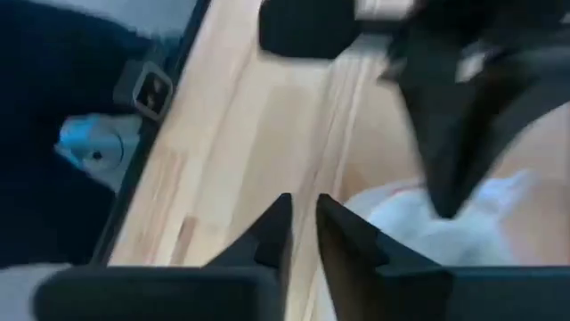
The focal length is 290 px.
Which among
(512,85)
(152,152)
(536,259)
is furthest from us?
(152,152)

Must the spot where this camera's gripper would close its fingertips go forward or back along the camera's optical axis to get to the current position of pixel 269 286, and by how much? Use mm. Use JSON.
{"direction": "back", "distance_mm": 66}

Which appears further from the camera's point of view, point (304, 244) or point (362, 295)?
point (304, 244)

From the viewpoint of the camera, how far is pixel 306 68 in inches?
10.86

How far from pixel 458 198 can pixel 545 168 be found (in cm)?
15.6

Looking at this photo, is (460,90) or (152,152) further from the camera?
(152,152)

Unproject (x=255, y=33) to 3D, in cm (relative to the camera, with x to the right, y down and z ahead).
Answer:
(-3.0, -13.1, 29.4)

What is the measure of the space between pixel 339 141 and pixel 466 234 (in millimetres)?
123

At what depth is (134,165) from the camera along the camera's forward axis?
277 millimetres

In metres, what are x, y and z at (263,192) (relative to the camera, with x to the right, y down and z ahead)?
(-0.019, 0.027, 0.253)

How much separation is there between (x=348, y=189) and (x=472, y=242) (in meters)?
0.101

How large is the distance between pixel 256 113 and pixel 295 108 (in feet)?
0.119

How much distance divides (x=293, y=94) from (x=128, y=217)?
0.191m

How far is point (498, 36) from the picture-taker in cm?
9.2

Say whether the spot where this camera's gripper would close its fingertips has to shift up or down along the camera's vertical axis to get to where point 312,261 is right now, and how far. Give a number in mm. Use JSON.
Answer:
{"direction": "down", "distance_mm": 62}

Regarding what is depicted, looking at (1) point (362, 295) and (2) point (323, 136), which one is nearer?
(1) point (362, 295)

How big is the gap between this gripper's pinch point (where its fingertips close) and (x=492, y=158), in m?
0.079

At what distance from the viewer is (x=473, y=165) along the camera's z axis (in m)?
0.122

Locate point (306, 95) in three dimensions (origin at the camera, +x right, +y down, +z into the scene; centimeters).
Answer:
(2.0, -6.1, 26.9)

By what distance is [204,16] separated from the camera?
0.307 metres

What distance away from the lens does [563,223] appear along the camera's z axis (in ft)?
0.703

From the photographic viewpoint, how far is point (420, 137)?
12.8 centimetres

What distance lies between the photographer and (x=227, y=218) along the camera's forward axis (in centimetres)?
25.2

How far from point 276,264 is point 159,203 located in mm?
234

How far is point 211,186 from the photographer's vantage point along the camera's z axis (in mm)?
261

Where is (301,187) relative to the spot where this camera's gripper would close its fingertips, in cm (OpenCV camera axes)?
(0.4, 0.4, 14.0)

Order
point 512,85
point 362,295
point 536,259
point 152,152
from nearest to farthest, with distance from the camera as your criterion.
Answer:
point 362,295
point 512,85
point 536,259
point 152,152
